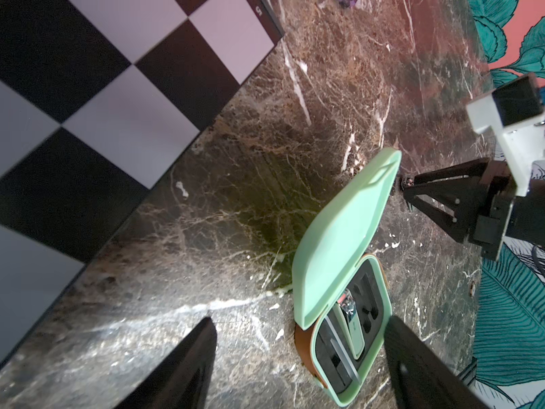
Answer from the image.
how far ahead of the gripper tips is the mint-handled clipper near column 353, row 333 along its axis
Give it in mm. around 75 mm
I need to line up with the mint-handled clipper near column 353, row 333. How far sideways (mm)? 51 mm right
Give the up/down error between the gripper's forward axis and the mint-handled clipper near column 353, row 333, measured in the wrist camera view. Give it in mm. 112 mm down
